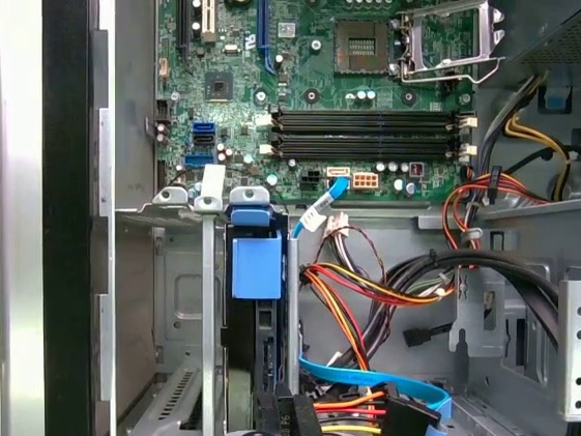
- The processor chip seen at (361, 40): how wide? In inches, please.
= 1.6
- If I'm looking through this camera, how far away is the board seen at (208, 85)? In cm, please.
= 31.5
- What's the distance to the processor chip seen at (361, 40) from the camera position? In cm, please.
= 31.4
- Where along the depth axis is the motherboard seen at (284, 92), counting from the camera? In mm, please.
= 316
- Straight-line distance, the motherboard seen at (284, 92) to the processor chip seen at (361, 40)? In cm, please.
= 7.2
